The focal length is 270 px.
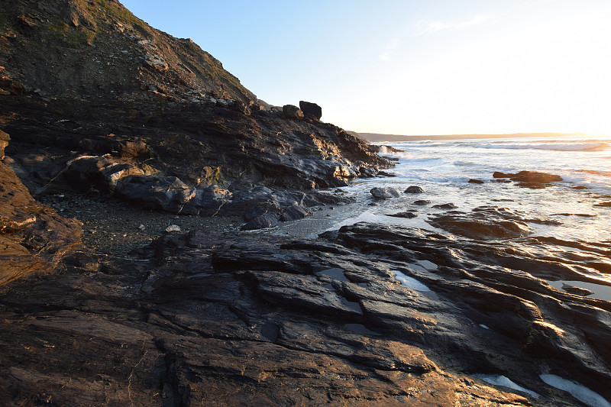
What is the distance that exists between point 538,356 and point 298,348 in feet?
10.2

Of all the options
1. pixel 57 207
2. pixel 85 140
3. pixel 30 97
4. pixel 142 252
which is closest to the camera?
pixel 142 252

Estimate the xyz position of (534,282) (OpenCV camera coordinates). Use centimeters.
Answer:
(386, 133, 461)

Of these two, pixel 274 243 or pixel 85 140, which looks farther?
pixel 85 140

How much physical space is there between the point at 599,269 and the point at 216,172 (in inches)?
473

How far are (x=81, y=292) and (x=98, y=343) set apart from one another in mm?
1711

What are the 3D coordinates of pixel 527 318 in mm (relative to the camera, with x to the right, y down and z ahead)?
(3124, 1613, 3842)

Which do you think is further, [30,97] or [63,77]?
[63,77]

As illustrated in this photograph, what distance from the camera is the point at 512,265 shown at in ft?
18.2

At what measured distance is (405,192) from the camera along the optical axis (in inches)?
580

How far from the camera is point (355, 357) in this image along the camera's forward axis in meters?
3.12

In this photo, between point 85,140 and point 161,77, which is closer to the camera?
point 85,140

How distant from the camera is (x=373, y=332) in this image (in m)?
3.64

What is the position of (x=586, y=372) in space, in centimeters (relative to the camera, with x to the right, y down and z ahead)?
(336, 202, 326)

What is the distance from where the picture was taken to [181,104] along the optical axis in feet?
53.2

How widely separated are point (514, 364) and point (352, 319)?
2.03m

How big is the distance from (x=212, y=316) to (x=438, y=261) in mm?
4567

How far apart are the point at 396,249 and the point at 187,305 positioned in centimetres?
454

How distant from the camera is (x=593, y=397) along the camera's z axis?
121 inches

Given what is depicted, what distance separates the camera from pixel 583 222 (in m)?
8.52

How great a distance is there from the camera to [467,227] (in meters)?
8.23

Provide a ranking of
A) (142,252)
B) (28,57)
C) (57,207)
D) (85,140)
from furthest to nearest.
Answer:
(28,57)
(85,140)
(57,207)
(142,252)

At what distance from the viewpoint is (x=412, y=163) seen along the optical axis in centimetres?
3016
